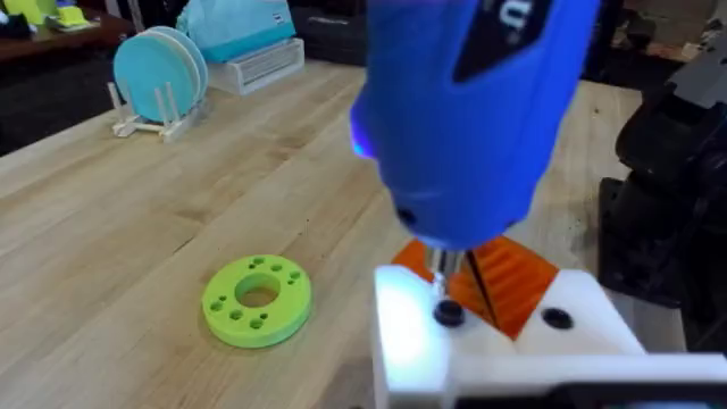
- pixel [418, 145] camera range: 8.0 cm
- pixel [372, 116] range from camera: 8.3 cm
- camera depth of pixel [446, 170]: 8.1 cm
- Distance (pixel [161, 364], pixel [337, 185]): 27.1 cm
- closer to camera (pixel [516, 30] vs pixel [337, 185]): pixel [516, 30]
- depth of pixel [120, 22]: 137.6 cm
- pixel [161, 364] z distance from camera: 31.0 cm
